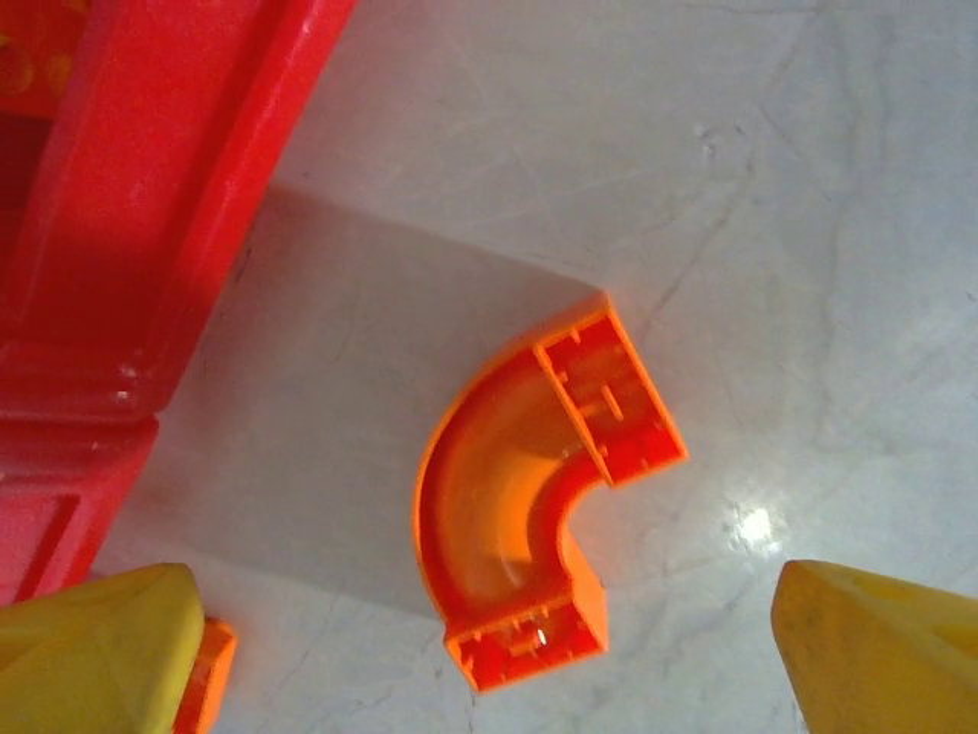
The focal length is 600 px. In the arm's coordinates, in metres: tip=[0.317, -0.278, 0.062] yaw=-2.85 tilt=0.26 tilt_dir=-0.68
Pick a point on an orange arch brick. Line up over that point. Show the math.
Orange arch brick: at (474, 505)
Spot straight below the gripper: (505, 506)
Offset right in the picture ≈ -0.006 m
Offset up in the picture ≈ 0.000 m
Picture right, in the arm's axes = (cos(yaw), sin(yaw)) = (cos(-2.85), sin(-2.85)) = (-0.958, -0.287)
Picture up, in the arm's axes = (-sin(yaw), cos(yaw)) = (0.287, -0.958)
Move = offset right × picture right + offset up × picture up = -0.006 × (-0.958, -0.287) + 0.000 × (0.287, -0.958) = (0.006, 0.002) m
Goal = tip + move = (0.317, -0.278) + (0.006, 0.002) = (0.323, -0.276) m
Length of the move = √(0.006² + 0.002²) = 0.006 m
Lined up before the move (within 0.02 m)? 0.006 < 0.02, so yes
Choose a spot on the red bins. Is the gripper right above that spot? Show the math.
Red bins: at (153, 199)
Spot straight below the gripper: (505, 506)
Offset right in the picture ≈ -0.045 m
Offset up in the picture ≈ 0.059 m
Picture right, in the arm's axes = (cos(yaw), sin(yaw)) = (cos(-2.85), sin(-2.85)) = (-0.958, -0.287)
Picture up, in the arm's axes = (-sin(yaw), cos(yaw)) = (0.287, -0.958)
Move = offset right × picture right + offset up × picture up = -0.045 × (-0.958, -0.287) + 0.059 × (0.287, -0.958) = (0.060, -0.044) m
Goal = tip + move = (0.317, -0.278) + (0.060, -0.044) = (0.377, -0.322) m
Length of the move = √(0.060² + (-0.044)²) = 0.074 m
Lined up (within 0.02 m)? 0.074 ≥ 0.02, so no
